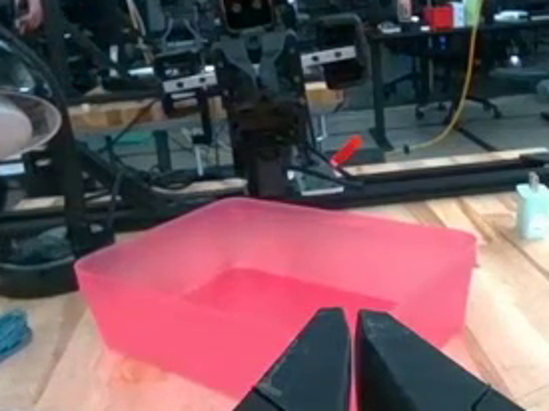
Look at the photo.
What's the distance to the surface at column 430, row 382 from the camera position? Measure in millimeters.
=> Approximately 77 mm.
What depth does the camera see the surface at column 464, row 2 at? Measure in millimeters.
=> Approximately 3716 mm.
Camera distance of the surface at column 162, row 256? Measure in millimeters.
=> Approximately 559 mm.
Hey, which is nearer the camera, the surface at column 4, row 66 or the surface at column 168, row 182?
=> The surface at column 4, row 66.
